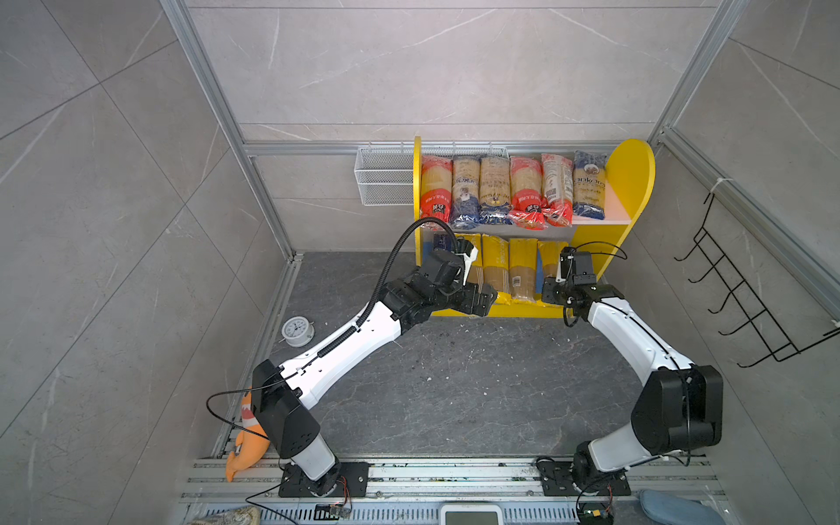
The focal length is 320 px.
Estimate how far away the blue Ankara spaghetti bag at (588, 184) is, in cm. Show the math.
Real span: about 8.1 cm
Endpoints: (570, 184), (605, 185)
Span in the image = sqrt((605 - 570)^2 + (185 - 184)^2) = 35 px
Depth = focal length * real span / span in the image = 320 * 8.1 / 35 = 74.1 cm
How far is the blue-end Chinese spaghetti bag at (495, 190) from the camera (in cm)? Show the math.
Real span: about 7.6 cm
Endpoints: (479, 190), (511, 190)
Span in the image = 511 - 479 = 32 px
Depth = focal length * real span / span in the image = 320 * 7.6 / 32 = 76.0 cm
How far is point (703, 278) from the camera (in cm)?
78.3
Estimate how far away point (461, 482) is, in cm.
75.7
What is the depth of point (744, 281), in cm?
67.4
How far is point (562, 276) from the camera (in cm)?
71.3
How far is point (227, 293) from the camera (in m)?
0.893
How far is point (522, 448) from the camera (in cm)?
80.0
